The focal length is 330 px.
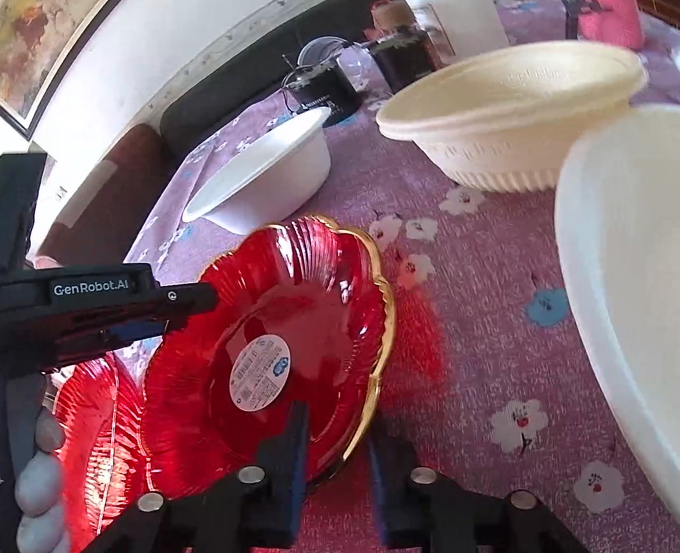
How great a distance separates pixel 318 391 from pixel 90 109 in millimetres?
2180

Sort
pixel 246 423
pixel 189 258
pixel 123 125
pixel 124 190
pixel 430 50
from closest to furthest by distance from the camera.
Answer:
pixel 246 423
pixel 430 50
pixel 189 258
pixel 124 190
pixel 123 125

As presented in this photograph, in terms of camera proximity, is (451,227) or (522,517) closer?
(522,517)

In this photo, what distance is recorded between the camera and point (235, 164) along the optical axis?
27.4 cm

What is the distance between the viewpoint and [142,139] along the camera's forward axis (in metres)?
1.428

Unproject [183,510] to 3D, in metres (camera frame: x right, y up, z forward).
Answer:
(-0.039, -0.057, 0.060)

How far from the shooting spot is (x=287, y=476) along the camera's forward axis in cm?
7.4

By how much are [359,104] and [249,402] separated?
0.956ft

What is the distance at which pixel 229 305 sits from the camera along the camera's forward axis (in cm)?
19.0

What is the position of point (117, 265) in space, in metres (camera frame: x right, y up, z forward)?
(-0.089, 0.008, 0.112)

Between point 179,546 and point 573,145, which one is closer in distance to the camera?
point 179,546

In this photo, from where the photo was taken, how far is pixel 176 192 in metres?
0.476

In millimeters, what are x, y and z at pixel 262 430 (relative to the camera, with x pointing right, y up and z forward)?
(-36, -72, 141)

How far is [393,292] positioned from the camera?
15.4 centimetres

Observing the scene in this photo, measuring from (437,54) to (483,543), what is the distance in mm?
326

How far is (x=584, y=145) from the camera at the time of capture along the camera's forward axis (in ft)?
0.263

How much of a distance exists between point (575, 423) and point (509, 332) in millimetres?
44

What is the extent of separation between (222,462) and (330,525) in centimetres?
6.6

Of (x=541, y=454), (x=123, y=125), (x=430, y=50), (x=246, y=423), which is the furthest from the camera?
(x=123, y=125)

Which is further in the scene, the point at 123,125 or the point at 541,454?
the point at 123,125

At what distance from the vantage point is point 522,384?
0.101 m

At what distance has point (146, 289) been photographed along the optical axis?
12.2 cm

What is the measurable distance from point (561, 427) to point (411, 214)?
0.129 m
